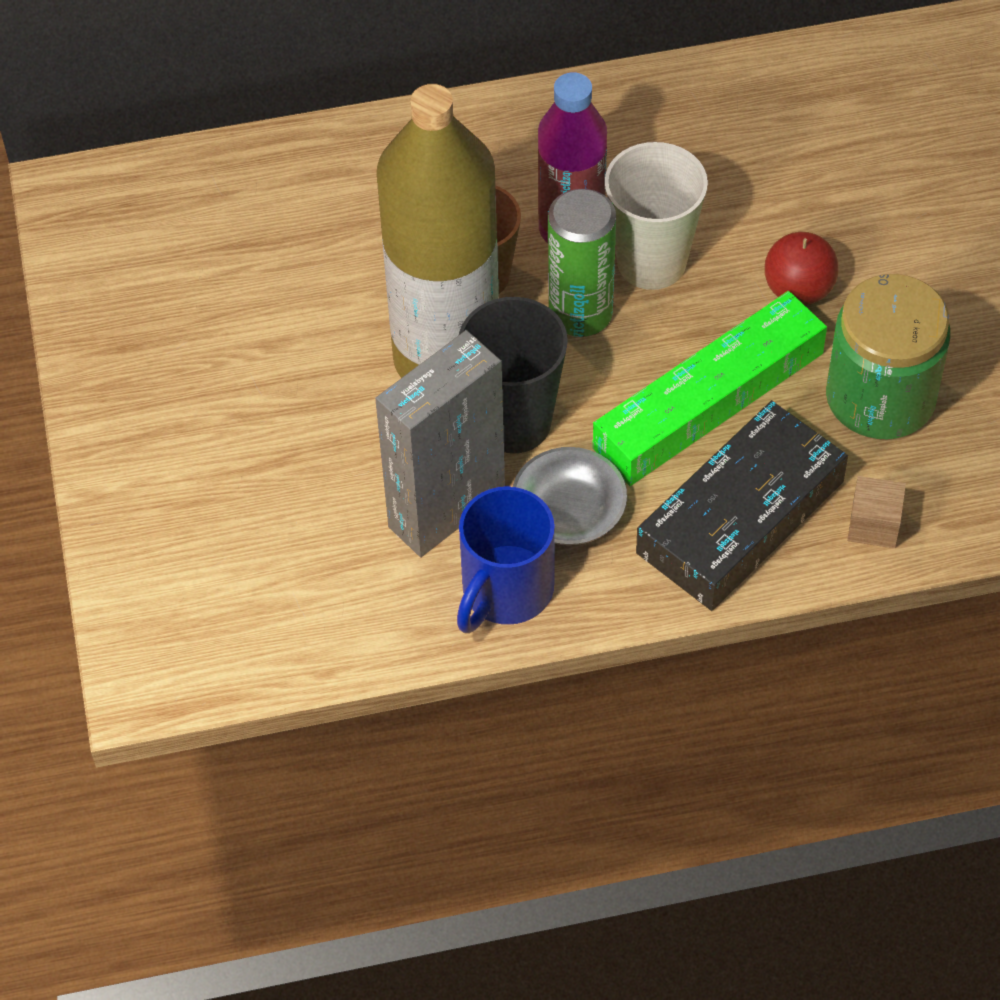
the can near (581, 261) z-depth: 2.03 metres
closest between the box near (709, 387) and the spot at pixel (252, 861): The box near (709, 387)
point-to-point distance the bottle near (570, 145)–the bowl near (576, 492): 0.28 metres
